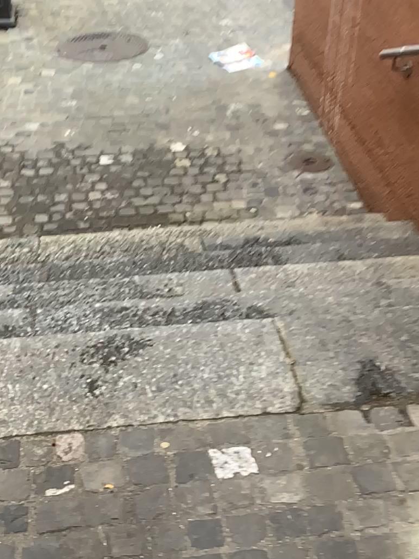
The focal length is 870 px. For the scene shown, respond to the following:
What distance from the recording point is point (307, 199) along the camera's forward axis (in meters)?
4.82

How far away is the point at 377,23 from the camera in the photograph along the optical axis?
14.5 feet

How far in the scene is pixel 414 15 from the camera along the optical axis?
397 centimetres

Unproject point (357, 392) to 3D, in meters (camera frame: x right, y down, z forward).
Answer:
(0.39, 0.30, 2.34)

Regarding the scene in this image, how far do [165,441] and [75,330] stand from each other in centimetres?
59

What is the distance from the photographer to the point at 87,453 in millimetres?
2131

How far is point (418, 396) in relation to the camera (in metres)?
2.33

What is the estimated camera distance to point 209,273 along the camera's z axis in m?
3.33

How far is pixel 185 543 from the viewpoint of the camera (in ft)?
6.26

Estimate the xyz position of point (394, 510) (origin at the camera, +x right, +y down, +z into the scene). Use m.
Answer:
(0.41, 0.52, 1.99)

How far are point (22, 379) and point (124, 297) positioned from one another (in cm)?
70

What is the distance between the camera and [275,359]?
2441 millimetres

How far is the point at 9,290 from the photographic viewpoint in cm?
328

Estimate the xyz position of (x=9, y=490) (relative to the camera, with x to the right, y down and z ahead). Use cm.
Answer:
(-46, 49, 202)
